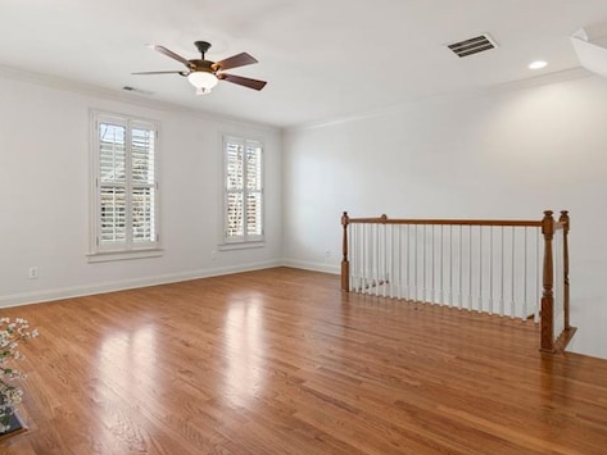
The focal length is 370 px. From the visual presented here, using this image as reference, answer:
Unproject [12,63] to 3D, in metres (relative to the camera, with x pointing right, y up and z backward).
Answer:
(-3.51, 2.00, -4.64)

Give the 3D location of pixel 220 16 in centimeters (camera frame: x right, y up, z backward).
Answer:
(-73, 189, -328)

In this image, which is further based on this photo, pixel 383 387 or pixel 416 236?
pixel 416 236

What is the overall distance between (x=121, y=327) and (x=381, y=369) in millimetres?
2758

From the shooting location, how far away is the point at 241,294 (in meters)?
5.52

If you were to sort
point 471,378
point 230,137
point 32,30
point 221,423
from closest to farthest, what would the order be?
point 221,423 < point 471,378 < point 32,30 < point 230,137

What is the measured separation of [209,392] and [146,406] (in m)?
0.38

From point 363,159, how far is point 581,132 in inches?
129

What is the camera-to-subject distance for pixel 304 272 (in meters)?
7.32

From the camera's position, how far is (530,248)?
4.63 m

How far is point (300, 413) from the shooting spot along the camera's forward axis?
91.1 inches

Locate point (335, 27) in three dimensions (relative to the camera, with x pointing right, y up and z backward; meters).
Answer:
(0.31, 1.89, -3.41)

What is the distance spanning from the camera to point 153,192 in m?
6.21

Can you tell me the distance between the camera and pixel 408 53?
396cm

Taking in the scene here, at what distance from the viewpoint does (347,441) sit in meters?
2.03

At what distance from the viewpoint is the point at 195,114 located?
21.8 ft

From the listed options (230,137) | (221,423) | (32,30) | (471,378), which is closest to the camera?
(221,423)

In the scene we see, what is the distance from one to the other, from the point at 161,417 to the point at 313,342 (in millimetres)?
1500

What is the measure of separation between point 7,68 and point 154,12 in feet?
9.26

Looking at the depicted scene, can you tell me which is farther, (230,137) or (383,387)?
(230,137)

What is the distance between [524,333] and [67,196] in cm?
588

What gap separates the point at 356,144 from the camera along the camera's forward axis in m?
6.75
